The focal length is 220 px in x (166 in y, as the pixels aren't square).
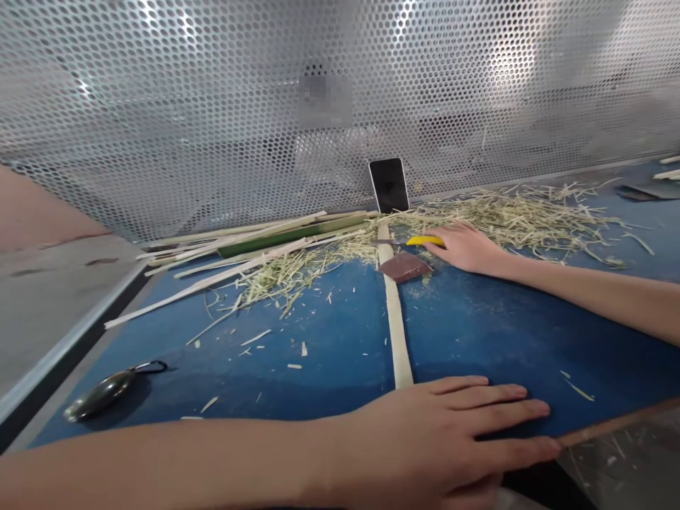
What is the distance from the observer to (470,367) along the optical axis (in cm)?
22.1

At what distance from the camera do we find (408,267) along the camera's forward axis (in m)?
0.347

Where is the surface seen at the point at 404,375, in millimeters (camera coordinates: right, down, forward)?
(73, 177, 233)

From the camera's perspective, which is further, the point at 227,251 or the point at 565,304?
the point at 227,251

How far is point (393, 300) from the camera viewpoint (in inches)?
12.30

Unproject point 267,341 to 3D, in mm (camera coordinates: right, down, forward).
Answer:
(-95, 157, 325)

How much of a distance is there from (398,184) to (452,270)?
32.0 centimetres

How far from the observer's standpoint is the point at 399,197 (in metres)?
0.538

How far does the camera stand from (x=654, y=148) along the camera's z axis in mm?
565

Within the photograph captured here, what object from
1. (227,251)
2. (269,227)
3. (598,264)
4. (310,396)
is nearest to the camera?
(310,396)

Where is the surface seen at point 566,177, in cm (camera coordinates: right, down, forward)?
(69.9, -32.4, 56.2)

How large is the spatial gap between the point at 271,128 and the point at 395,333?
20.63 inches

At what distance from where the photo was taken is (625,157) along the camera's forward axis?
1.869ft

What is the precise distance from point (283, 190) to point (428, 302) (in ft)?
1.533

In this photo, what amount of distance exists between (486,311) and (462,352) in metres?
0.085

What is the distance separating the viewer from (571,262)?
0.999 ft

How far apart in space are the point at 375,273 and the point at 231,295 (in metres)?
0.258

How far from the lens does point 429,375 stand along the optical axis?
0.227 m

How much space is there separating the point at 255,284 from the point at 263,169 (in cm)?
32.8

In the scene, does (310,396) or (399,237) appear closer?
(310,396)

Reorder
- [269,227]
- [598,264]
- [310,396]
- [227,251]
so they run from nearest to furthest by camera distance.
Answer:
[310,396], [598,264], [227,251], [269,227]

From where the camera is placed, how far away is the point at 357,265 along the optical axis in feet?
1.353
